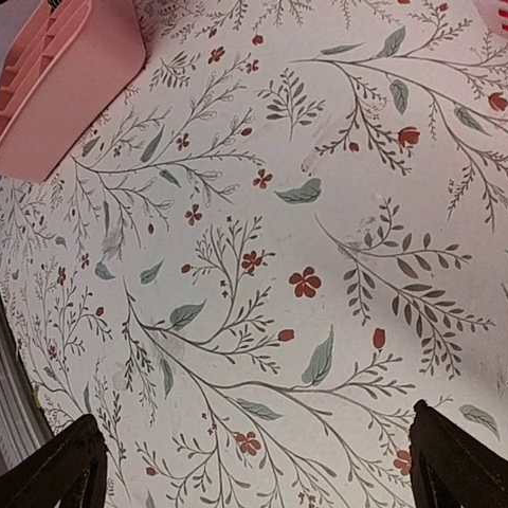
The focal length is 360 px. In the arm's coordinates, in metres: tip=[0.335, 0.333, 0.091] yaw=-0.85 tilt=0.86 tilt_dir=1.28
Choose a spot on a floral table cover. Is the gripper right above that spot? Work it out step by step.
Floral table cover: pixel (315, 230)
Going straight down, the gripper lands at: (347, 395)
Offset right in the picture ≈ -0.011 m
Offset up in the picture ≈ 0.084 m
Picture right, in the arm's axes = (cos(yaw), sin(yaw)) = (cos(-0.85), sin(-0.85)) = (0.660, -0.751)
Picture up, in the arm's axes = (-sin(yaw), cos(yaw)) = (0.751, 0.660)
Move = offset right × picture right + offset up × picture up = -0.011 × (0.660, -0.751) + 0.084 × (0.751, 0.660) = (0.056, 0.064) m
New position = tip + move = (0.335, 0.333) + (0.056, 0.064) = (0.391, 0.397) m
Distance to move = √(0.056² + 0.064²) = 0.085 m
Lined up (within 0.02 m)? 0.085 ≥ 0.02, so no
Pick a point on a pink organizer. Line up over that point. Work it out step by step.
Pink organizer: pixel (75, 55)
Going straight down, the gripper lands at: (347, 395)
Offset right in the picture ≈ -0.182 m
Offset up in the picture ≈ 0.262 m
Picture right, in the arm's axes = (cos(yaw), sin(yaw)) = (cos(-0.85), sin(-0.85)) = (0.660, -0.751)
Picture up, in the arm's axes = (-sin(yaw), cos(yaw)) = (0.751, 0.660)
Move = offset right × picture right + offset up × picture up = -0.182 × (0.660, -0.751) + 0.262 × (0.751, 0.660) = (0.077, 0.310) m
New position = tip + move = (0.335, 0.333) + (0.077, 0.310) = (0.412, 0.643) m
Distance to move = √(0.077² + 0.310²) = 0.319 m
Lined up before the move (within 0.02 m)? 0.319 ≥ 0.02, so no
